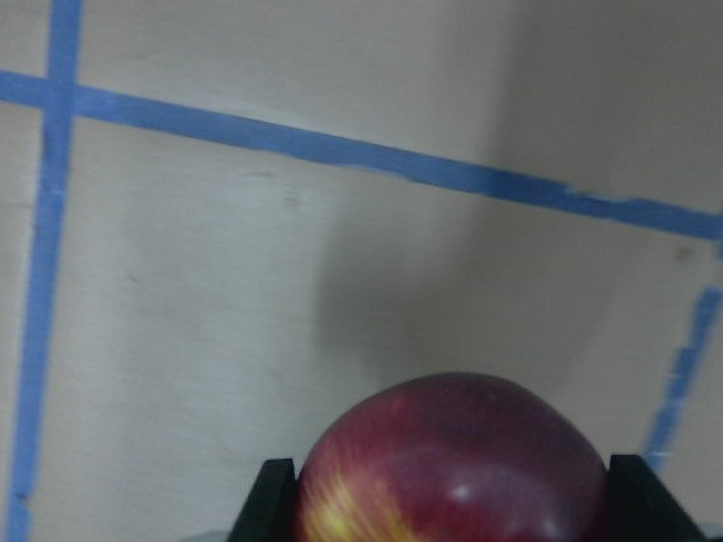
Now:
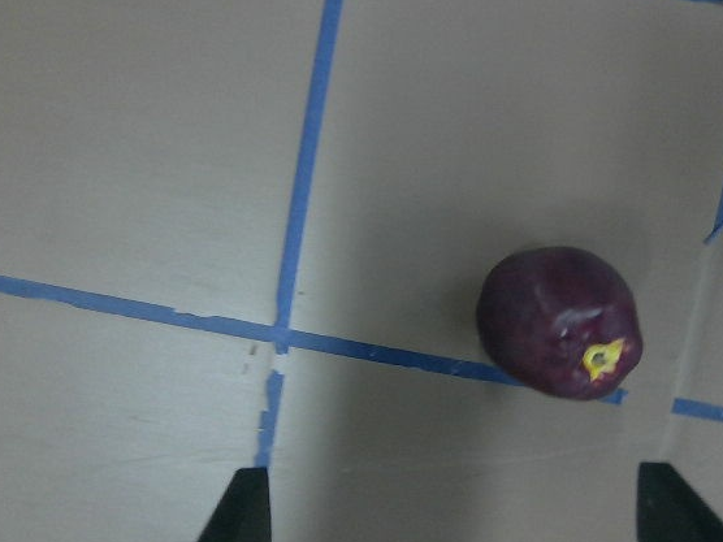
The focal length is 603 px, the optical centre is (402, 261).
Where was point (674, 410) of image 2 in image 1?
out of view
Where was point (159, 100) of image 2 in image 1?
out of view
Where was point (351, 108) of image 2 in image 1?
out of view
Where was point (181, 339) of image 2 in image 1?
[576, 237]
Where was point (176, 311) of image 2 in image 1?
[566, 191]
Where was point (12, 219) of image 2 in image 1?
[307, 24]
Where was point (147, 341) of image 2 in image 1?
[521, 238]
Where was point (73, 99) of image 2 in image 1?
out of view
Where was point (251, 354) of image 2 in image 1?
[684, 258]
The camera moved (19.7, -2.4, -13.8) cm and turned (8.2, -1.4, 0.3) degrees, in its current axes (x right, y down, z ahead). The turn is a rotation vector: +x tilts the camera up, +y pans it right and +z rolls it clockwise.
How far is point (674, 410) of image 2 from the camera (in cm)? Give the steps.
Match in image 1: out of view, so can't triangulate
Depth by eye ≈ 36.0 cm
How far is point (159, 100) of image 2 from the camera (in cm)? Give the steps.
Match in image 1: out of view, so can't triangulate
Depth by eye ≈ 34.0 cm
